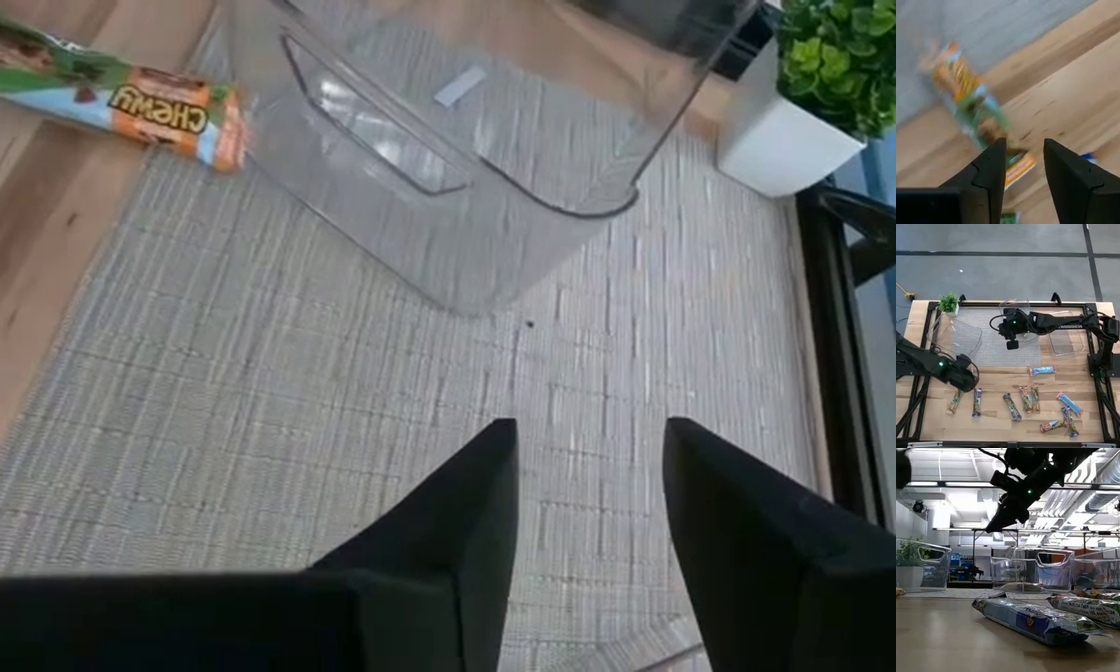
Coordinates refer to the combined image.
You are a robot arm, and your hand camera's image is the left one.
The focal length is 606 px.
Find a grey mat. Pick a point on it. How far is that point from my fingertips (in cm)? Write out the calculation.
Where the fingertips would meet: pixel (587, 442), depth: about 10.9 cm
Grey mat: pixel (393, 430), depth: about 25.3 cm
Ahead = object depth - fingertip depth = 25.3 - 10.9 = 14.4 cm
Right of the fingertips: about -6.8 cm
Down from the fingertips: about 2.0 cm
Straight-line distance = sqrt(ahead^2 + right^2 + down^2) = sqrt(14.4^2 + (-6.8)^2 + 2.0^2) = 16.0 cm
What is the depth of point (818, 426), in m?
0.356
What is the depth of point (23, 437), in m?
0.201
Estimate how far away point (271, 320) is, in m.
0.250
